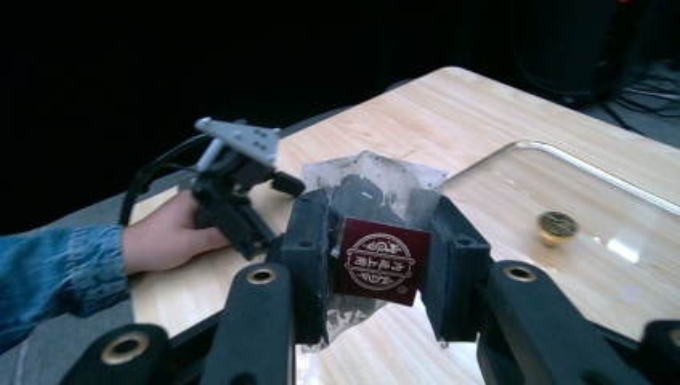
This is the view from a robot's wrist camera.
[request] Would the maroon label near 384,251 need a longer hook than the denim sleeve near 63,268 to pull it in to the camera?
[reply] No
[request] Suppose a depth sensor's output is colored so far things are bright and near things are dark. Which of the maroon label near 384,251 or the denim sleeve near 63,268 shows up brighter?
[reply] The denim sleeve
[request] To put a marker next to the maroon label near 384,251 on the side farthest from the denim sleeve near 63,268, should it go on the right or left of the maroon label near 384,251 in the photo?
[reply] Right
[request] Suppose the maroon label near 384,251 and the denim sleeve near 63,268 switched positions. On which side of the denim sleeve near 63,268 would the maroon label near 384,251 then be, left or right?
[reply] Left
